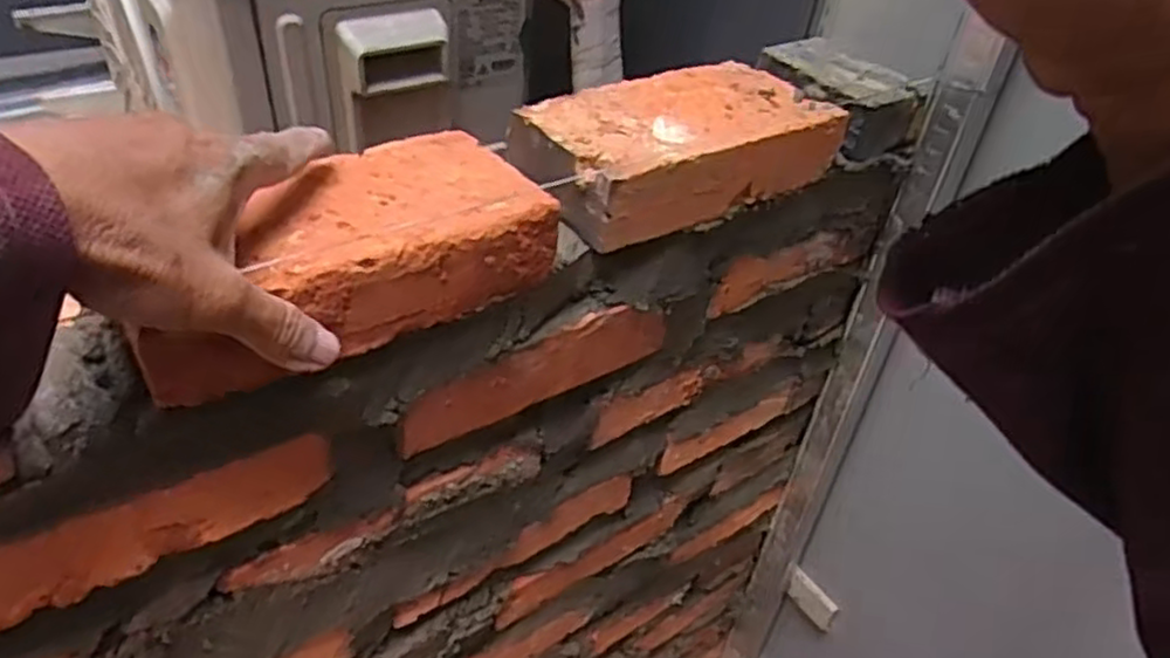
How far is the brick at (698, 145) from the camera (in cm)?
49.0
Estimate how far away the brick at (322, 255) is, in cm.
38.3
